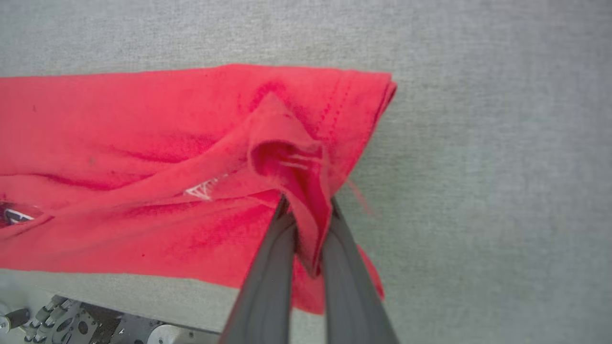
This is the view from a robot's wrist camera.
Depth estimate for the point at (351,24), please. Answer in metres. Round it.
0.13 m
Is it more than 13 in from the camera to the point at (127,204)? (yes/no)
No
